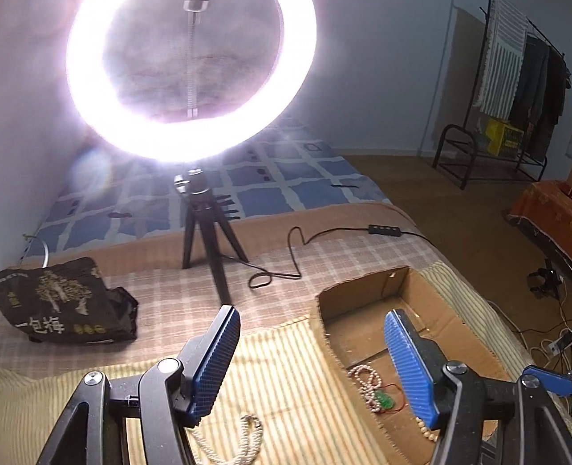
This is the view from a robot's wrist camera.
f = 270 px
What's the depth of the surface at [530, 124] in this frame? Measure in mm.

Approximately 1463 millimeters.

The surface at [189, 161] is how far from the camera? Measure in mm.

Close to 292 millimeters.

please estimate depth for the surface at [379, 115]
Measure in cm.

It's 171.2 centimeters away.

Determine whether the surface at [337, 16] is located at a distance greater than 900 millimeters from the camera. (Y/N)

Y

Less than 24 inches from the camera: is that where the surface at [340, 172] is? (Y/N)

N

